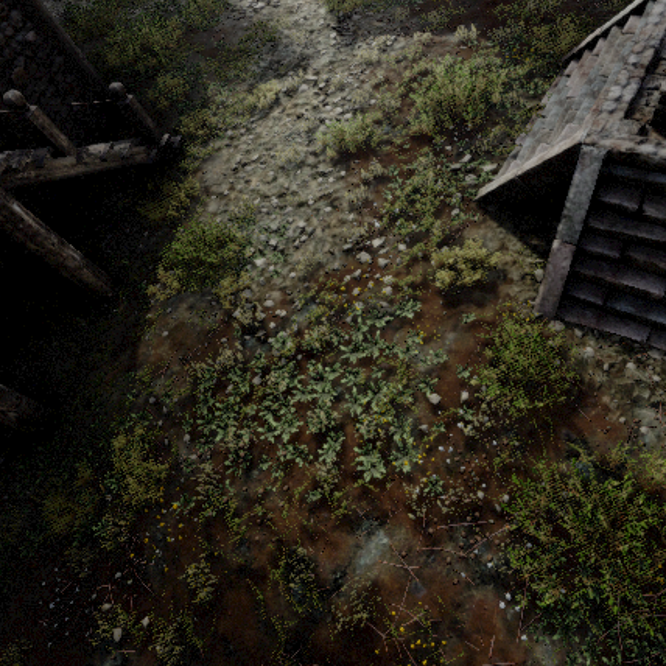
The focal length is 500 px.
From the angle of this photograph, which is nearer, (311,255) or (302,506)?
(302,506)

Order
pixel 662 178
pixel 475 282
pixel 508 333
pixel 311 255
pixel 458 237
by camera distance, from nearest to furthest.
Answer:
pixel 662 178
pixel 508 333
pixel 475 282
pixel 458 237
pixel 311 255

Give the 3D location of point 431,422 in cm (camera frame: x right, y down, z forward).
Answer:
(127, 111, 636)

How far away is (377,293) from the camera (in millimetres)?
7484

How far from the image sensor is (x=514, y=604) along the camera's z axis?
5.19 meters

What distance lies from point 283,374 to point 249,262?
238cm

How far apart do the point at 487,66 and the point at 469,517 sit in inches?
336

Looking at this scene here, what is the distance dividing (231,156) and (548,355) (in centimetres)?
765

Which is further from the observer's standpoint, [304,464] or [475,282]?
[475,282]

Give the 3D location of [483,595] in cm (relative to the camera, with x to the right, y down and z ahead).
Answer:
(158, 270, 533)

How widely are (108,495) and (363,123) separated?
7440 mm

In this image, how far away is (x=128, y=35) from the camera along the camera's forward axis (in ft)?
42.2

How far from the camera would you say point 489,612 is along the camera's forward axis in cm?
524

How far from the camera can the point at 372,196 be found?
8.61m

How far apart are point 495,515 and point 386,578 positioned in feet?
4.52

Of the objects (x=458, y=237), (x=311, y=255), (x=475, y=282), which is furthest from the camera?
(x=311, y=255)

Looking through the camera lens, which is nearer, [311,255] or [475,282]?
[475,282]

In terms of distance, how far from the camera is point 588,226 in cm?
591

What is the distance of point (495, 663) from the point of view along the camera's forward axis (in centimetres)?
506

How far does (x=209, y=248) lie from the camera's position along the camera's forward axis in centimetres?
886

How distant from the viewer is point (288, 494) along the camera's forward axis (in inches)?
258

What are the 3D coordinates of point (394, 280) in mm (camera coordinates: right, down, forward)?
(961, -824, 7548)

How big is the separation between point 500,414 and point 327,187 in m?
5.26
